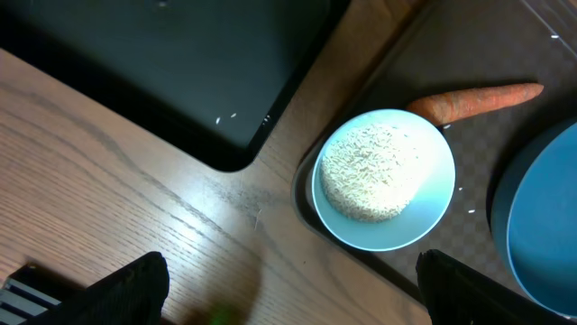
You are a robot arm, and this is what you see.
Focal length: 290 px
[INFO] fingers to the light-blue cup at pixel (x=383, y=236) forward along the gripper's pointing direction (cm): 13.8
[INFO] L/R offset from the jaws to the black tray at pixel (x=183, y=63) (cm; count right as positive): -9.4
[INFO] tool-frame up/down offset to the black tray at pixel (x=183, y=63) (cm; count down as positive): -3.8
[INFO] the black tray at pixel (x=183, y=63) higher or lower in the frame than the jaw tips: higher
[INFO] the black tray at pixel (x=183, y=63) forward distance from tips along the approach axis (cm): 19.9
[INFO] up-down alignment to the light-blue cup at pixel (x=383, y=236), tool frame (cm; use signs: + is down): 10.3
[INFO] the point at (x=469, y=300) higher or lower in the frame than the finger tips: lower
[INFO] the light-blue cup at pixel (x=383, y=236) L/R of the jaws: right
